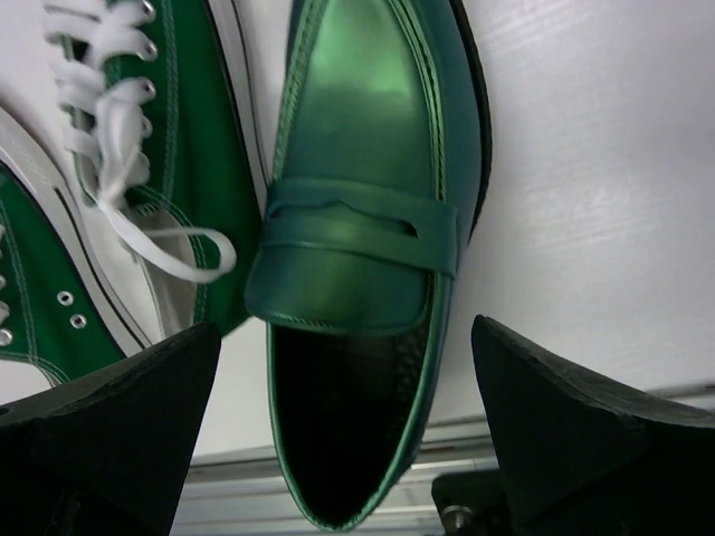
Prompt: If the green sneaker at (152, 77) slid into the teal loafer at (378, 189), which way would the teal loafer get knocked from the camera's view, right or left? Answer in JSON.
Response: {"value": "right"}

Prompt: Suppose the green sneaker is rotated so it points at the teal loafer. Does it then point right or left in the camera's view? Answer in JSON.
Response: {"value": "right"}

